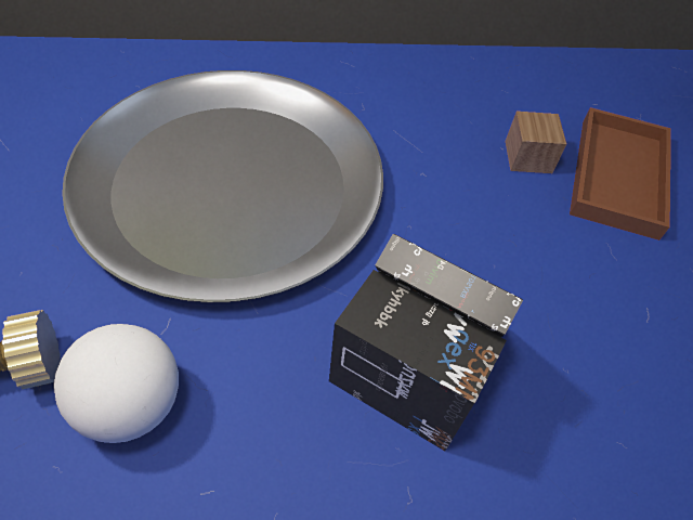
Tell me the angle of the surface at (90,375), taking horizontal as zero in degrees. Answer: 22°
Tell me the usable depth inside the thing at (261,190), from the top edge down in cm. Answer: 1.5 centimetres
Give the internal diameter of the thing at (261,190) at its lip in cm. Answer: 20.4 centimetres
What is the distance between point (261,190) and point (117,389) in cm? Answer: 18.1 centimetres
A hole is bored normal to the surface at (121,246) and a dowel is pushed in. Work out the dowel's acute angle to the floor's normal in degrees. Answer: 25°
